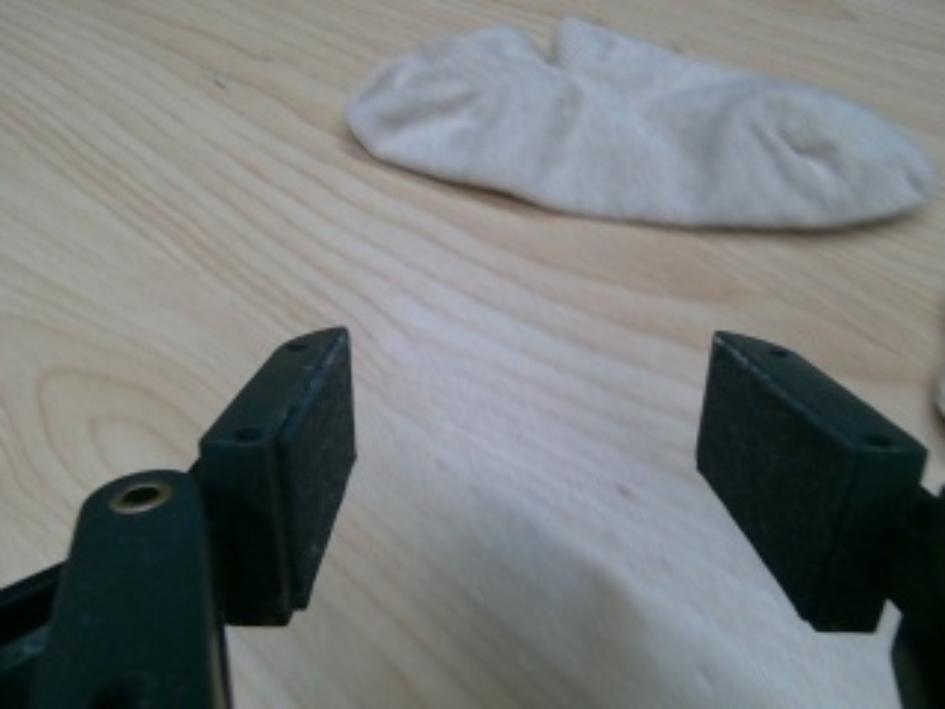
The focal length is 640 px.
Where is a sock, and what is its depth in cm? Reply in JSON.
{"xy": [615, 128], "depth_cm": 20.9}
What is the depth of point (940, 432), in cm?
14.8
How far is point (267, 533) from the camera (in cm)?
6.9
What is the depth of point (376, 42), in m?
0.241
